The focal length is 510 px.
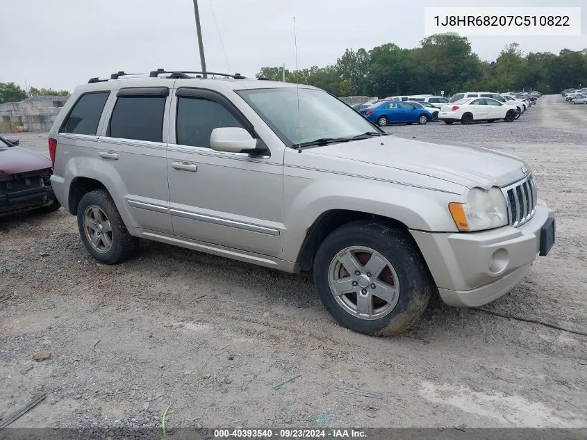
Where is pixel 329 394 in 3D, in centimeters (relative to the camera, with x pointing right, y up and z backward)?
(21, -103, -301)

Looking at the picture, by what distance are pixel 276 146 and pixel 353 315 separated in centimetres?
139

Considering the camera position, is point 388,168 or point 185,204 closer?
point 388,168

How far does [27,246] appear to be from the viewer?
621 centimetres

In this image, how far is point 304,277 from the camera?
4.86 metres

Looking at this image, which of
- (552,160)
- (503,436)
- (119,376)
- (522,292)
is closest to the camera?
(503,436)

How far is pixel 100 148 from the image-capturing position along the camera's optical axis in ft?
16.5

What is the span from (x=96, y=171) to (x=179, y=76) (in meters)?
1.28

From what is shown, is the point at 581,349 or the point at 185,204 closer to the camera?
the point at 581,349

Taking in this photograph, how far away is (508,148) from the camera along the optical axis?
14109 mm

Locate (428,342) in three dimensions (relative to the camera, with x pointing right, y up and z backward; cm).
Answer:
(96, -87, -361)

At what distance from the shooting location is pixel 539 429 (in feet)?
8.70

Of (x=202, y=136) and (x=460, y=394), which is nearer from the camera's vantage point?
(x=460, y=394)

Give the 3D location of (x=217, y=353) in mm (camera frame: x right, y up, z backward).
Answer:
(-528, -921, -3512)

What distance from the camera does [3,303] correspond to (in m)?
4.54

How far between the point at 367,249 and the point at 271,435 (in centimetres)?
139

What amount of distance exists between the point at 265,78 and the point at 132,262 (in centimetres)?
241

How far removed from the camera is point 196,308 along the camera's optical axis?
14.0 ft

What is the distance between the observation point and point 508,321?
3.83 meters

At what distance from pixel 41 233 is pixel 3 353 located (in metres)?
3.47

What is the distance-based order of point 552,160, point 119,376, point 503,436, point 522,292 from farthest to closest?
1. point 552,160
2. point 522,292
3. point 119,376
4. point 503,436

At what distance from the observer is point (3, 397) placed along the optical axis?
10.2 ft

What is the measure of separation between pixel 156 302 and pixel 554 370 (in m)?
3.09
